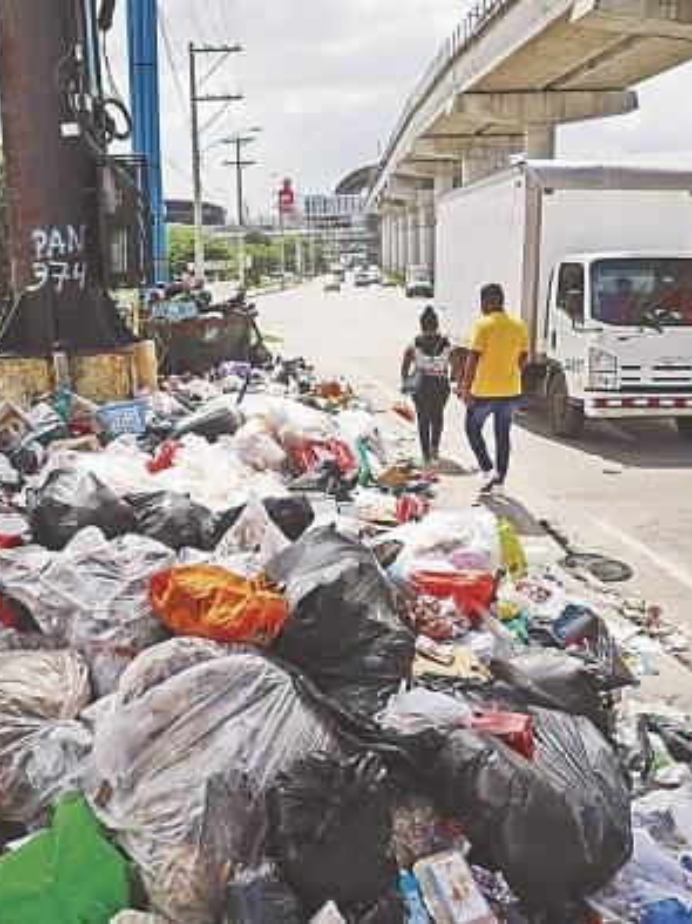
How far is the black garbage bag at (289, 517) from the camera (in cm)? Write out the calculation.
Opposite edges: (265, 498), (299, 538)
True span ≈ 27.1 cm
Apparent span = √((299 - 265)² + (538 - 498)²) = 52 px
Focal length ≈ 1020 px
Depth = focal length × true span / apparent span = 1020 × 27.1 / 52 = 531.6 cm
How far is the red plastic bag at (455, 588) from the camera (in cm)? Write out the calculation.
Opposite edges: (409, 580), (495, 583)
True span ≈ 41.5 cm
Apparent span = √((495 - 409)² + (583 - 580)²) = 86 px
Depth = focal length × true span / apparent span = 1020 × 41.5 / 86 = 492.2 cm
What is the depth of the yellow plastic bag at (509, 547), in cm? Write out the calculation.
Opposite edges: (507, 519), (514, 577)
True span ≈ 33.3 cm
Apparent span = √((514 - 507)² + (577 - 519)²) = 58 px
Depth = focal length × true span / apparent span = 1020 × 33.3 / 58 = 585.6 cm
